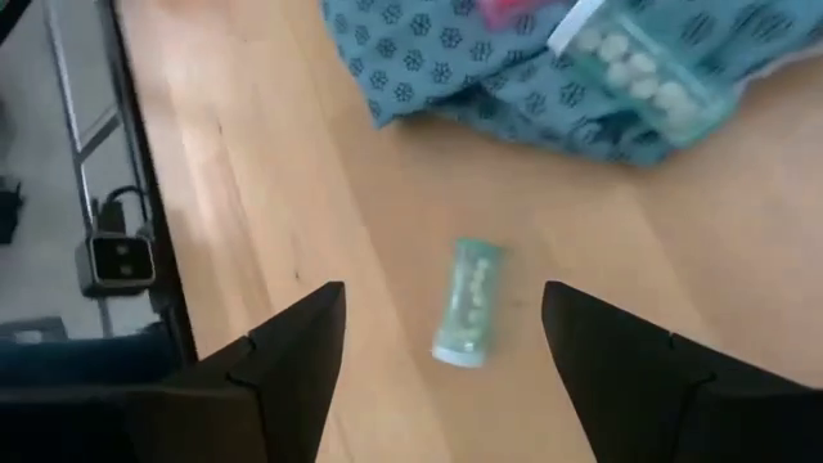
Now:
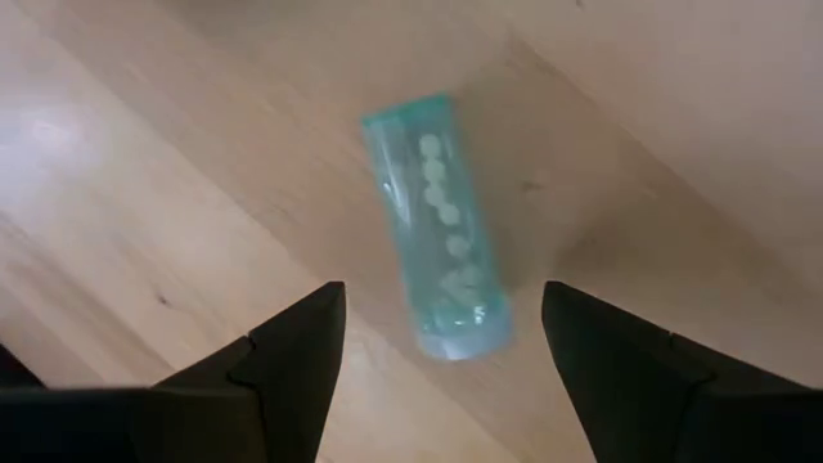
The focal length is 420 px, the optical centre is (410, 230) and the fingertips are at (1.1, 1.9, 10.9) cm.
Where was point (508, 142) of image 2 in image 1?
[518, 280]
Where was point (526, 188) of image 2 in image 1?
[517, 304]
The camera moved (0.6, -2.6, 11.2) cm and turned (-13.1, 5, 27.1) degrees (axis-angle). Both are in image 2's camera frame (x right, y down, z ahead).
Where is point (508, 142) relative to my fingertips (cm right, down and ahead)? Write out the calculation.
Same point in image 1: (518, 280)
Lens distortion: small
With the camera's turn undone = (518, 280) rotated by (13.1, -5, -27.1) degrees = (470, 141)
Parallax in x = 470 - 508 = -38 px
Pixels from centre = 470 - 410 = 60 px
Depth = (focal length · move right - pixels from centre · move ahead) / parallax = (420 · 0.6 - 60 · 11.2) / (-38) = (252 - 672) / (-38) = -420 / (-38) = 11.1 cm
Right of the camera = (x - centre x) · depth / focal length = (508 - 410) · 11.1 / 420 = 2.6 cm
Down from the camera = (y - centre y) · depth / focal length = (142 - 230) · 11.1 / 420 = -2.3 cm
Offset = (right, down, depth) - fingertips = (2.6, -2.3, 11.1) - (1.1, 1.9, 10.9) = (1.5, -4.2, 0.2) cm
Would closing now pinch that exact spot? no
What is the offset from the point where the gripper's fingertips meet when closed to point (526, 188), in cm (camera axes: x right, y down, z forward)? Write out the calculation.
Same point in image 1: (517, 304)
Lens distortion: small
With the camera's turn undone = (517, 304) rotated by (13.1, -5, -27.1) degrees = (479, 163)
Parallax in x = 479 - 526 = -47 px
Pixels from centre = 479 - 410 = 69 px
Depth = (focal length · move right - pixels from centre · move ahead) / parallax = (420 · 0.6 - 69 · 11.2) / (-47) = (252 - 772.8) / (-47) = -520.8 / (-47) = 11.1 cm
Right of the camera = (x - centre x) · depth / focal length = (526 - 410) · 11.1 / 420 = 3.1 cm
Down from the camera = (y - centre y) · depth / focal length = (188 - 230) · 11.1 / 420 = -1.1 cm
Offset = (right, down, depth) - fingertips = (3.1, -1.1, 11.1) - (1.1, 1.9, 10.9) = (2.0, -3.0, 0.2) cm
Would closing now pinch that exact spot? no
